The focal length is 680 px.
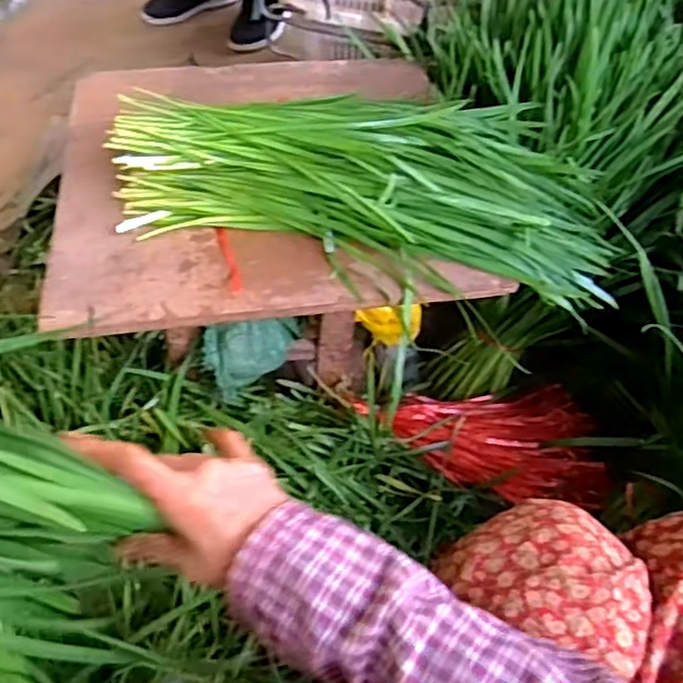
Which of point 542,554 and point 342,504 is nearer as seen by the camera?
point 542,554

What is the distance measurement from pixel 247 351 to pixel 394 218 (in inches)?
9.32

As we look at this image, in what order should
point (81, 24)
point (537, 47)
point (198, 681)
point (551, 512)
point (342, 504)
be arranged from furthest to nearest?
point (81, 24) → point (537, 47) → point (342, 504) → point (198, 681) → point (551, 512)

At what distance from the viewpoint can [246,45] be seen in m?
1.59

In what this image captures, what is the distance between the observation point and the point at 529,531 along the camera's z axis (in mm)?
449

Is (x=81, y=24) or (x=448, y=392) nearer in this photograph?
(x=448, y=392)

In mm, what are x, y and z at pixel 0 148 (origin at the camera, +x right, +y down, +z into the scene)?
(-633, -359, 1264)

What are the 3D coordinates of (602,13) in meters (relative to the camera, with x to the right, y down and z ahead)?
(0.299, -0.376, 0.780)

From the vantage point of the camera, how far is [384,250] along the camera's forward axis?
634 mm

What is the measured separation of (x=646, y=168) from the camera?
79.1cm

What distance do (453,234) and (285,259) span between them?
6.38 inches

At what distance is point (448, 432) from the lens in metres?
0.86

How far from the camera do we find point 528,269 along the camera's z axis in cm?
63.2

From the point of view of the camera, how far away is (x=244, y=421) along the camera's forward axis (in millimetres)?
767

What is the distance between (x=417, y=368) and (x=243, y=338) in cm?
33.4

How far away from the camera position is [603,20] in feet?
2.55

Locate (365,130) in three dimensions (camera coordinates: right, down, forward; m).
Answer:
(0.022, -0.201, 0.649)

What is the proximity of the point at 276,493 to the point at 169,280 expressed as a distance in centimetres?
28.0

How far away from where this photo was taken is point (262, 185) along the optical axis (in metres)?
0.64

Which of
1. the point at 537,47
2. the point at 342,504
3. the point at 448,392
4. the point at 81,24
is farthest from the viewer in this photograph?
the point at 81,24

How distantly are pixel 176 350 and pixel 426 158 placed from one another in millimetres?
358

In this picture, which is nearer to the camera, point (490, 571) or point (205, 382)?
point (490, 571)

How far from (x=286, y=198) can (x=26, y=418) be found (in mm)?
406
